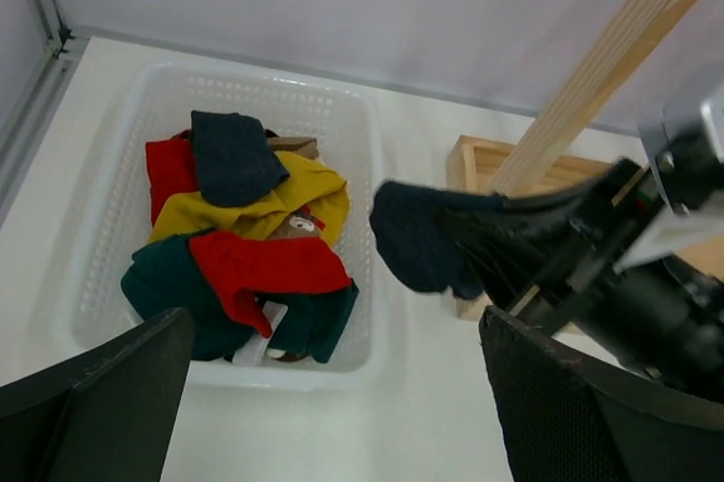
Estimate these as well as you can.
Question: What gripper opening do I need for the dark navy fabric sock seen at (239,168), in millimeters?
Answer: About 76 millimeters.

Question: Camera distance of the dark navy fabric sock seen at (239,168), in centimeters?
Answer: About 47.4 centimeters.

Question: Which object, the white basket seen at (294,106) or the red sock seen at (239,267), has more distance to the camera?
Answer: The white basket.

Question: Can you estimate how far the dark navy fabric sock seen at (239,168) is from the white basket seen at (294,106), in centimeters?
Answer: About 13.7 centimeters.

